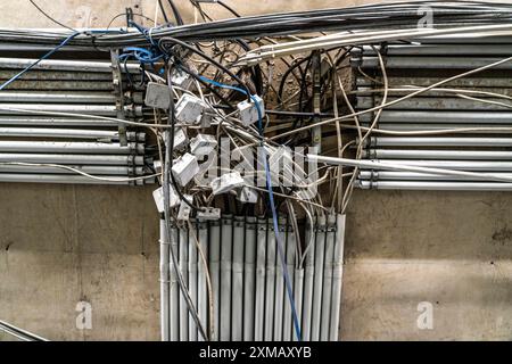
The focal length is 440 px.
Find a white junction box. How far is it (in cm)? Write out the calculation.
Location: (226, 182)
Edges: (212, 188), (241, 178)
Apparent size = √((241 − 212)² + (188 − 178)²) = 31 px
Real size ≈ 8.2 cm
Depth = focal length × real size / apparent size = 440 × 8.2 / 31 = 116.4 cm
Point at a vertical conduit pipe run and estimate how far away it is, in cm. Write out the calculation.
Location: (337, 278)
Edges: (333, 340), (340, 215)
Apparent size = √((340 − 333)² + (340 − 215)²) = 125 px
Real size ≈ 37.4 cm
Depth = focal length × real size / apparent size = 440 × 37.4 / 125 = 131.6 cm
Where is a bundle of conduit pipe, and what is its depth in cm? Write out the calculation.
Location: (252, 281)
Edges: (163, 286), (340, 276)
Apparent size = √((340 − 163)² + (286 − 276)²) = 177 px
Real size ≈ 53.1 cm
Depth = focal length × real size / apparent size = 440 × 53.1 / 177 = 132.0 cm
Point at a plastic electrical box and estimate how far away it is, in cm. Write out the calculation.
Location: (184, 168)
Edges: (179, 182), (191, 155)
Apparent size = √((191 − 179)² + (182 − 155)²) = 30 px
Real size ≈ 7.6 cm
Depth = focal length × real size / apparent size = 440 × 7.6 / 30 = 111.5 cm
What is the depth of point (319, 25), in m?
1.059
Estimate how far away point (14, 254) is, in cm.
144.4
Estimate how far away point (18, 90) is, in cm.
129.1
